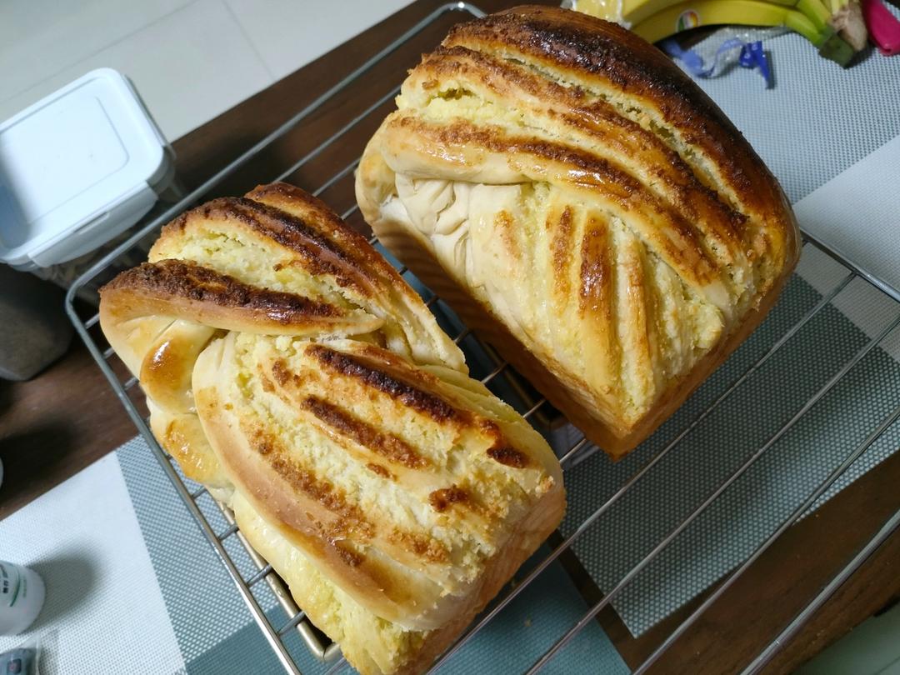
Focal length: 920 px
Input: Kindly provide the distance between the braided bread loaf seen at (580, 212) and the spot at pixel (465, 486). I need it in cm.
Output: It's about 12.4cm.
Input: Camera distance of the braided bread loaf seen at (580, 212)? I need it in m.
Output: The depth is 0.381m.
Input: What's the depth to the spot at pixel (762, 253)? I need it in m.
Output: Depth: 0.382m.
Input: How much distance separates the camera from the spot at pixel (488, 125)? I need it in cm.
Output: Estimated at 40.3cm.
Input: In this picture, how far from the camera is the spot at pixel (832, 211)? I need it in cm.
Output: About 51.1cm.
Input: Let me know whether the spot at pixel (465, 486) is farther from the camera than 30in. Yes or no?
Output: No.
